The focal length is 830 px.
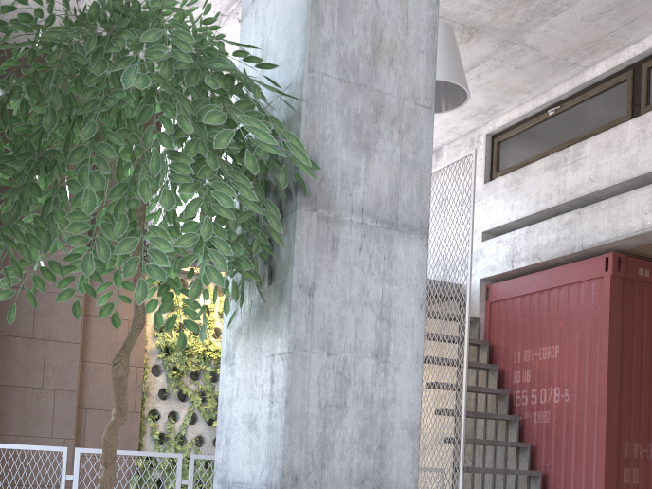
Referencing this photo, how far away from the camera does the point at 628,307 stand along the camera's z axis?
8.35m

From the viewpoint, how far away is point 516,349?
30.5 ft

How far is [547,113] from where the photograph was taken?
9578mm

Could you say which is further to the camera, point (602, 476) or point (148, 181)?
point (602, 476)

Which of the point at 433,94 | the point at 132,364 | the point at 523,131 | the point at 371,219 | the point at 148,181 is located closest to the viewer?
the point at 148,181

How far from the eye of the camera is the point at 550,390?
8674 millimetres

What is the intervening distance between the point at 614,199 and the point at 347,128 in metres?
6.60

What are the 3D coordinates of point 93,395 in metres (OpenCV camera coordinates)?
(-2.49, 1.59, 8.70)

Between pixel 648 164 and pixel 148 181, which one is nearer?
pixel 148 181

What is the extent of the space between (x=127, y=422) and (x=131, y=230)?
7374 mm

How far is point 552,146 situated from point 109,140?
26.4 feet

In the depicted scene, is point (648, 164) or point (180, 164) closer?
point (180, 164)

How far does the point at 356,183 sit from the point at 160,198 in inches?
24.1

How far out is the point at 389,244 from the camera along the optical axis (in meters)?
2.29

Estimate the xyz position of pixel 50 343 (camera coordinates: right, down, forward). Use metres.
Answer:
(-2.85, 1.00, 8.50)

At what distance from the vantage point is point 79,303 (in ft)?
7.78

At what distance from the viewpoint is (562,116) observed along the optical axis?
939cm

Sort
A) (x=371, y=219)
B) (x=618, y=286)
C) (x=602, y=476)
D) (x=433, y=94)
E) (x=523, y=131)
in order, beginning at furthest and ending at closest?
1. (x=523, y=131)
2. (x=618, y=286)
3. (x=602, y=476)
4. (x=433, y=94)
5. (x=371, y=219)

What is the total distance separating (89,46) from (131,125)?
478 millimetres

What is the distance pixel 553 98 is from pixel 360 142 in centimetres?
759

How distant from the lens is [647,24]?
8.20 m

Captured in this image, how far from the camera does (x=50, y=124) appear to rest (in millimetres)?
1795

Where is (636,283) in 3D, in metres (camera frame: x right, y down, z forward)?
(3.09, 0.40, 8.46)
